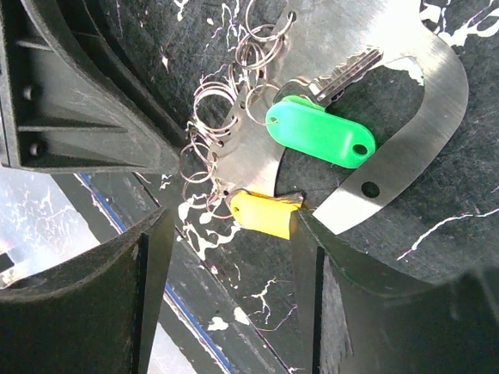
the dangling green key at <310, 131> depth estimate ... 16.0 centimeters.
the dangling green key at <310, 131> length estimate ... 4.7 centimeters.
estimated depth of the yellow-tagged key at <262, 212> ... 20.0 centimeters.
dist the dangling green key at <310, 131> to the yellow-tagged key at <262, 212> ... 5.9 centimeters.
